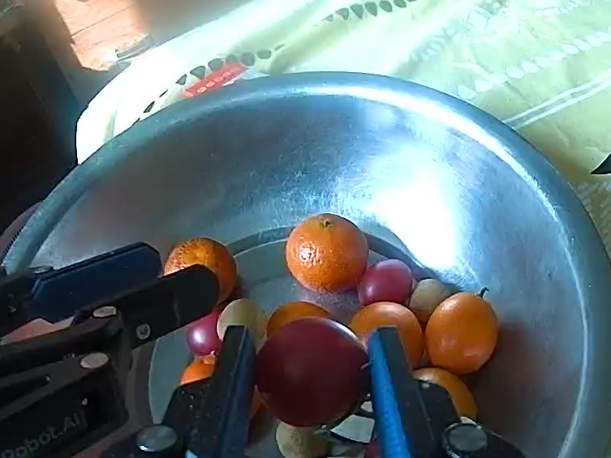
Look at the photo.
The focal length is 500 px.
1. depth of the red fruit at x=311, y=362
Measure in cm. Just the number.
11.1
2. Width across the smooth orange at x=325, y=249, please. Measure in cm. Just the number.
4.4
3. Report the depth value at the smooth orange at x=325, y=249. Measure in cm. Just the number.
25.9
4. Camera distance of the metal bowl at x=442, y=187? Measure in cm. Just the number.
25.6
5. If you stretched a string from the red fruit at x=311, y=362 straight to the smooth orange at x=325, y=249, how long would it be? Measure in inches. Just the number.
5.9
